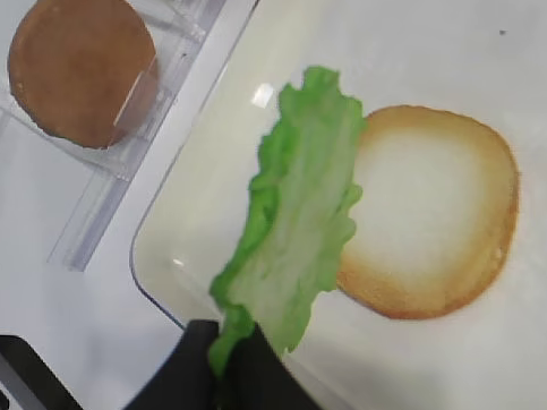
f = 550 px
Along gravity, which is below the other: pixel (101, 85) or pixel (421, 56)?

Pixel (421, 56).

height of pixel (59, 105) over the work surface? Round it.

6 cm.

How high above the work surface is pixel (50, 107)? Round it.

7 cm.

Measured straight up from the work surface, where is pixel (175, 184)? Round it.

2 cm.

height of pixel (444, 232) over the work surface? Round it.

2 cm.

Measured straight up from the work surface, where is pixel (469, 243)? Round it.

2 cm.

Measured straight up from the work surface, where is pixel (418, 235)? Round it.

2 cm.

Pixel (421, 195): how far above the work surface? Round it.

2 cm.

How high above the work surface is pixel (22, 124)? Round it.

0 cm.

